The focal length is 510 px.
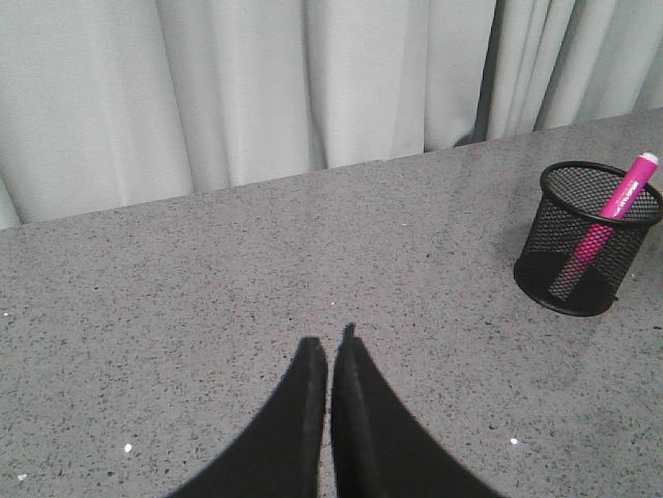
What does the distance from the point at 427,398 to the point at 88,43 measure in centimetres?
37.6

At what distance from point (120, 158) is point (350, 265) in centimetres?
23.1

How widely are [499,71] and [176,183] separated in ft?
1.359

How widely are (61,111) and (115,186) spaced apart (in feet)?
0.265

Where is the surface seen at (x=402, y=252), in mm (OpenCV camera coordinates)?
(64, 22, 467)

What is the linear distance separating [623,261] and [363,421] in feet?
1.185

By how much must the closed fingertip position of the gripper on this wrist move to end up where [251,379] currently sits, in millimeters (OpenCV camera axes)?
(-55, 69, 232)

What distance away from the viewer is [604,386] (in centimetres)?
35.6

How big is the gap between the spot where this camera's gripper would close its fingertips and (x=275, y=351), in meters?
0.261

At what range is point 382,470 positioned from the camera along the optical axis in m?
0.065

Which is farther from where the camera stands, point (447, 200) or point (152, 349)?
point (447, 200)

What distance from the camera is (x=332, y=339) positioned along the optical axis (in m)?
0.375

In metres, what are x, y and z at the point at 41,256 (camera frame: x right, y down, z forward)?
(-0.245, 0.024, 0.436)

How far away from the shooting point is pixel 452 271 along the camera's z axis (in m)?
0.449

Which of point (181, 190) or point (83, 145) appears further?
point (181, 190)

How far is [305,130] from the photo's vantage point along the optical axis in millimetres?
559

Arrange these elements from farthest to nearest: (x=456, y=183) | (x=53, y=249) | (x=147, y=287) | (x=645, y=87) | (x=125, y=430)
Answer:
(x=645, y=87) → (x=456, y=183) → (x=53, y=249) → (x=147, y=287) → (x=125, y=430)

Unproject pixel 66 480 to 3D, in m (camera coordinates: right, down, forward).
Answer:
(-0.149, 0.141, 0.289)

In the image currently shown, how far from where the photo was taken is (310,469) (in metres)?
0.065

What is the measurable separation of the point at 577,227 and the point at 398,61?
26.0cm

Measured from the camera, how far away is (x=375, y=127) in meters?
0.579

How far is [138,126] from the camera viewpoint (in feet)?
1.509

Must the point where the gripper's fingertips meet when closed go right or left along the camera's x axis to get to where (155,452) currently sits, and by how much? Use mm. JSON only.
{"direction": "left", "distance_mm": 104}

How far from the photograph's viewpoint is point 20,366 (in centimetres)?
34.8

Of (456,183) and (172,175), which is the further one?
(456,183)

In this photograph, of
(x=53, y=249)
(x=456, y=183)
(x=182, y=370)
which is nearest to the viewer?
(x=182, y=370)

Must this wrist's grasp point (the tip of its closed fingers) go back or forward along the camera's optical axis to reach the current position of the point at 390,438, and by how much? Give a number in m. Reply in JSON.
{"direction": "back", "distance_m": 0.043}
